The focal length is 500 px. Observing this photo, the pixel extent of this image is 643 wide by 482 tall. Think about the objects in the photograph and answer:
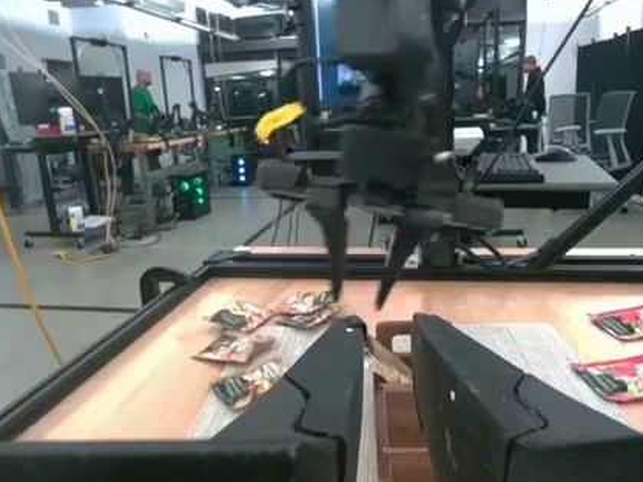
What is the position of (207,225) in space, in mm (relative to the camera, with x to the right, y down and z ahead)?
(-1152, -156, 5108)

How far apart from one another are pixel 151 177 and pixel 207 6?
2.009 meters

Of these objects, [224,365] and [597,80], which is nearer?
[224,365]

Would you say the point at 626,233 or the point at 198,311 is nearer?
the point at 198,311

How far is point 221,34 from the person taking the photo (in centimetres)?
553.1

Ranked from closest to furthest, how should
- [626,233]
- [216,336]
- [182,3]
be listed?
[216,336] < [626,233] < [182,3]

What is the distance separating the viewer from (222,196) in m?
6.138

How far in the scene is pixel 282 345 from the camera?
1.860ft

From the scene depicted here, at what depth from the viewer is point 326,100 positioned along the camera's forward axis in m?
1.276

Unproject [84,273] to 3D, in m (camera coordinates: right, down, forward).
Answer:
(-1.791, 0.245, 3.813)

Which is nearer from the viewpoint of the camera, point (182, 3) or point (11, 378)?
point (11, 378)

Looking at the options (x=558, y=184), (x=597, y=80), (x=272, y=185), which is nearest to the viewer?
(x=272, y=185)

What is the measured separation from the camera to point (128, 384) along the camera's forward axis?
1.655ft

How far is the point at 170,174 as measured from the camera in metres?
5.221

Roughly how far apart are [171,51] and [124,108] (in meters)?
1.151

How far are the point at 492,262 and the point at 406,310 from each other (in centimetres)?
20.2

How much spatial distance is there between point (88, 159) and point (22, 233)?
43.29 inches

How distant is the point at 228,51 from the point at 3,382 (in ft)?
14.284

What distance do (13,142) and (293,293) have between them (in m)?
4.752

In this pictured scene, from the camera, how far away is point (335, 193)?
0.372 metres

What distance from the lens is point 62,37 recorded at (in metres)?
5.418

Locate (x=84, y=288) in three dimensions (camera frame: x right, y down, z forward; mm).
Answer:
(-1627, 328, 3462)

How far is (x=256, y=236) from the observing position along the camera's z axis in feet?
14.035
